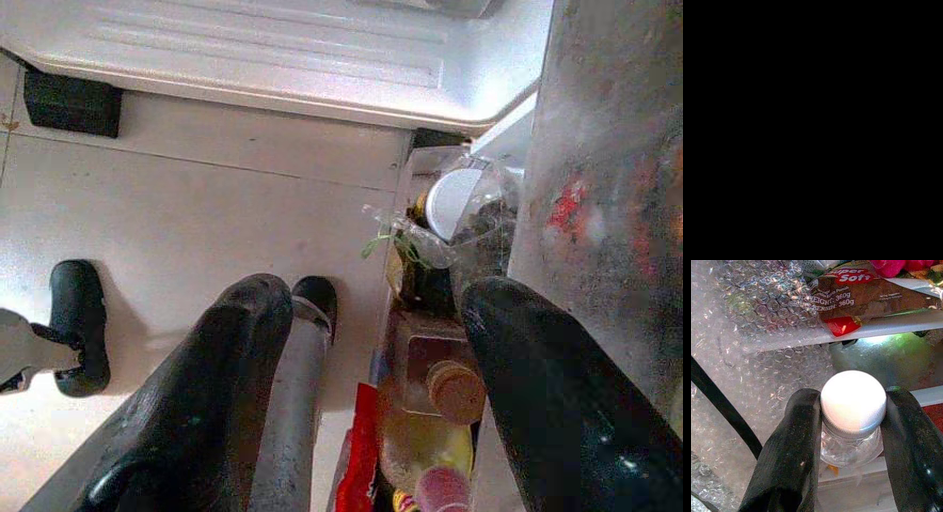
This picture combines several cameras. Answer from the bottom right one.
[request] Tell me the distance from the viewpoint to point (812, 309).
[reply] 23.0 centimetres
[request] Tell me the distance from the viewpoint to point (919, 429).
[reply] 6.4 centimetres
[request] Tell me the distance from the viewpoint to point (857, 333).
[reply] 23.6 centimetres
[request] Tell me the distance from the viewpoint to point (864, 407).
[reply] 8.5 centimetres
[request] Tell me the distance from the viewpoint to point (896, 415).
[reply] 7.4 centimetres
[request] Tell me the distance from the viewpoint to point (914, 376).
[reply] 43.3 centimetres
